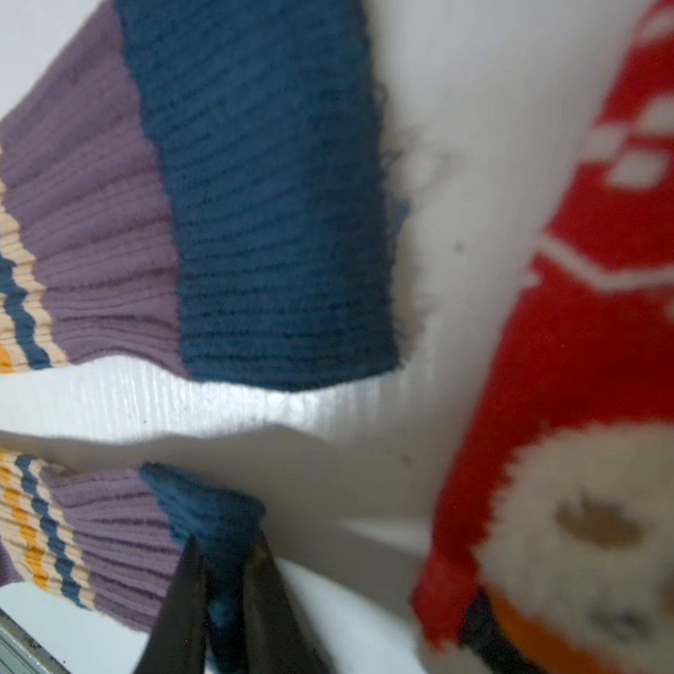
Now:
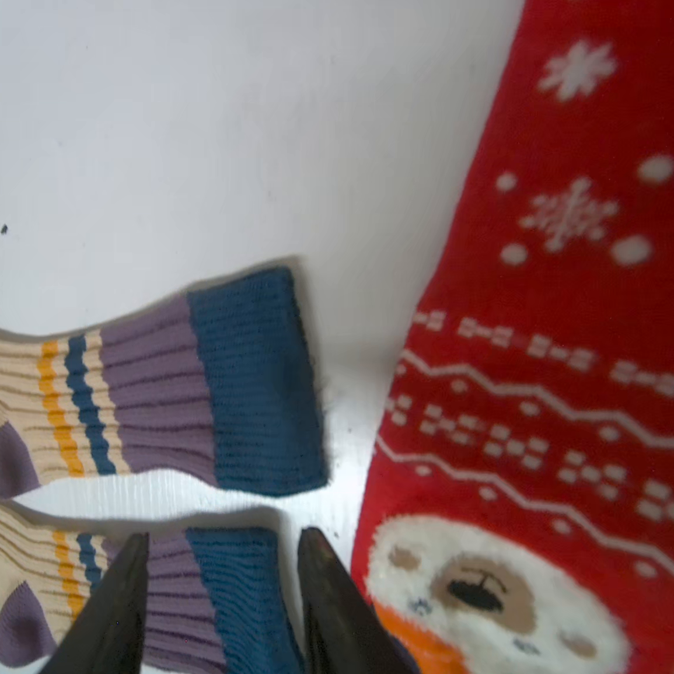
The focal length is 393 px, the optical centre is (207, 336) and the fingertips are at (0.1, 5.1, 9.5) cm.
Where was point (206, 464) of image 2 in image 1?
[166, 338]
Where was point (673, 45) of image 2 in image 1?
out of view
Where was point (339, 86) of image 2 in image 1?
out of view
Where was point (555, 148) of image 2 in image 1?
out of view
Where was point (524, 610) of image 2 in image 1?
out of view
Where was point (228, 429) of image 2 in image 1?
[203, 268]
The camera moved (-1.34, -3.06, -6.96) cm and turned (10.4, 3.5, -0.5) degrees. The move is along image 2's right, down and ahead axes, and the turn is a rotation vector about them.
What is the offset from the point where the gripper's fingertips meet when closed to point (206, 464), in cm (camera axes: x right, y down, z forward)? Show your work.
Match in image 1: (166, 338)
Lens distortion: small
Without the rotation = (166, 338) rotated by (-10.4, -3.5, 0.5) degrees = (140, 410)
Disparity in x = 140 - 206 = -66 px
Pixels from centre = 140 - 207 = -67 px
Depth = (focal length × move right - pixels from centre × move ahead) / disparity = (393 × (-1.34) - (-67) × (-6.96)) / (-66) = (-526.62 - 466.32) / (-66) = -992.94 / (-66) = 15.0 cm
Right of the camera ≈ -0.1 cm
Down from the camera ≈ 4.6 cm
Offset = (right, down, depth) - fingertips = (-0.1, 4.6, 15.0) - (0.1, 5.1, 9.5) = (-0.2, -0.5, 5.5) cm
Would the fingertips close on that exact spot? no
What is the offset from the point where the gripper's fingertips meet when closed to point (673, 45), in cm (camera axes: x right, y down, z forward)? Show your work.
Match in image 1: out of view, so can't triangulate
Depth ≈ 8.2 cm
Right of the camera ≈ 9.8 cm
Down from the camera ≈ -5.7 cm
Offset = (right, down, depth) - fingertips = (9.8, -5.7, 8.2) - (0.1, 5.1, 9.5) = (9.7, -10.8, -1.3) cm
Would the fingertips close on that exact spot? no
